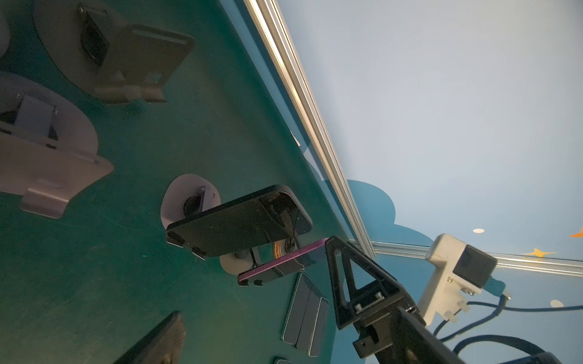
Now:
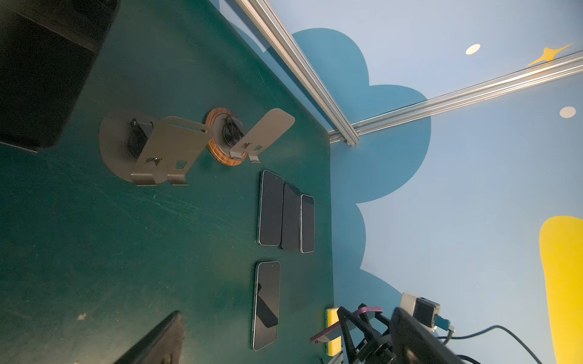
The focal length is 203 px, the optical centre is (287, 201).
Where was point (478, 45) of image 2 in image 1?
[482, 230]
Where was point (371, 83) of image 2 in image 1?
[395, 222]
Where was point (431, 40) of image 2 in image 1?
[446, 215]
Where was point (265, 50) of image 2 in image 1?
[323, 180]
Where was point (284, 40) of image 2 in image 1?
[342, 186]
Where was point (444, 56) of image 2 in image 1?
[455, 227]
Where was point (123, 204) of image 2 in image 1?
[218, 290]
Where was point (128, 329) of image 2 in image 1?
out of view
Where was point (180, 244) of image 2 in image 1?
[236, 329]
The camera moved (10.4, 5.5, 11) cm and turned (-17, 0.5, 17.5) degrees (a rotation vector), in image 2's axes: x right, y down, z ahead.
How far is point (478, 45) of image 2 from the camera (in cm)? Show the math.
Same point in image 1: (482, 230)
Lens distortion: small, but non-square pixels can throw off triangulation
Depth: about 44.5 cm
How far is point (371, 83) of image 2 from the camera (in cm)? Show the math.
Same point in image 1: (395, 222)
Lens distortion: small, but non-square pixels can throw off triangulation
Depth: about 55.1 cm
